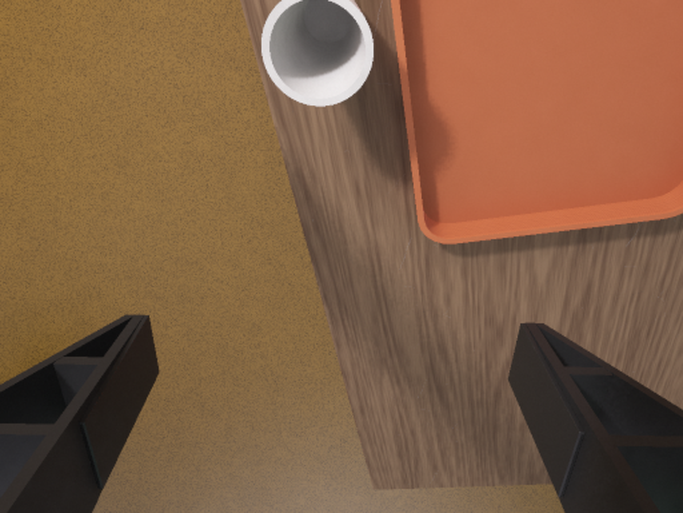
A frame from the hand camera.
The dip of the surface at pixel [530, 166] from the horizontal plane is 0°.
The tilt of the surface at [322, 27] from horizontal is 0°.
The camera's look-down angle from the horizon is 52°.
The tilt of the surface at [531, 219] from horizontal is 88°.
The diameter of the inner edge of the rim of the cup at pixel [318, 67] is 5.6 cm.
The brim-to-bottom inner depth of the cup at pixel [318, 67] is 7.9 cm.
